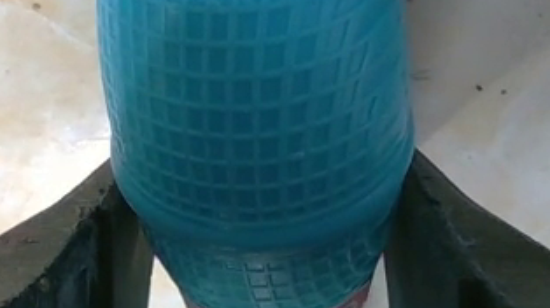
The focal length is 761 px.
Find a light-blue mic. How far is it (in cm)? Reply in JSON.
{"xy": [256, 41], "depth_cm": 8.9}
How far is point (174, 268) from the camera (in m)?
0.116
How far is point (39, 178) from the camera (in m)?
0.155
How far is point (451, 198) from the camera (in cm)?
10.6
